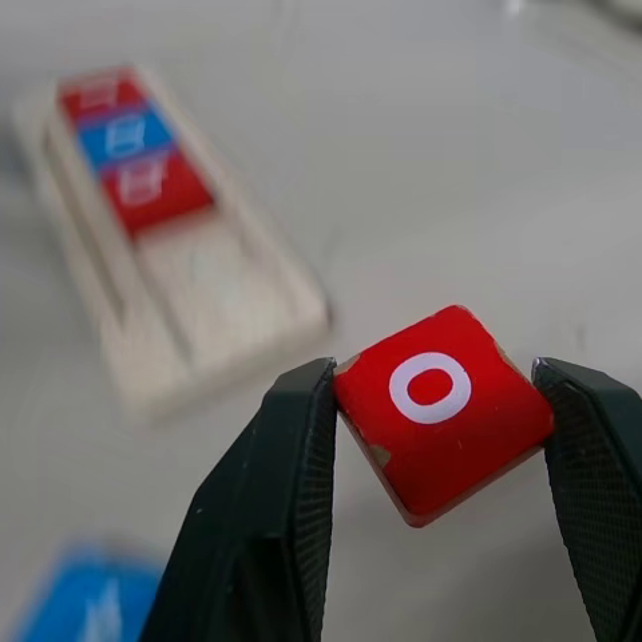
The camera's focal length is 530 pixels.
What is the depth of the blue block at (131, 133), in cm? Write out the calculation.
Actual span ≈ 2.9 cm
Endpoints: (85, 150), (163, 123)
Apparent span = √((163 - 85)² + (150 - 123)²) = 83 px
Distance = focal length · actual span / apparent span = 530 · 2.9 / 83 = 18.5 cm
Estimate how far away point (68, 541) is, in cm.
11.5
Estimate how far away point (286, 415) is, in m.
0.079
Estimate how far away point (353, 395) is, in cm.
9.8
